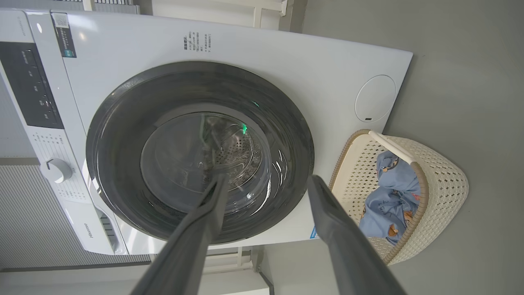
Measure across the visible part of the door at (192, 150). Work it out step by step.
Real span ~ 43.3 cm
Opposite edges: (87, 142), (313, 161)
Span in pixels = sqrt((313 - 87)**2 + (161 - 142)**2) = 227 px
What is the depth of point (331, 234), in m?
0.077
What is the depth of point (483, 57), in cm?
30.3
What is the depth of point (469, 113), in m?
0.327
